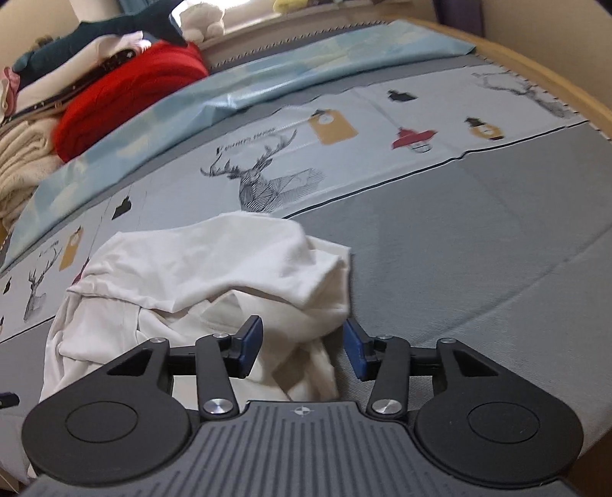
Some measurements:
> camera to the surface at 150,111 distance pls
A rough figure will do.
0.68m.
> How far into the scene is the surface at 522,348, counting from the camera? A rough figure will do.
0.18m.
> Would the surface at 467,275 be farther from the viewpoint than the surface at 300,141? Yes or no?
No.
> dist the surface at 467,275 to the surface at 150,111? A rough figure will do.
0.86m.
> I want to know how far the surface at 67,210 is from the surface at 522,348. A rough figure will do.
0.99m.
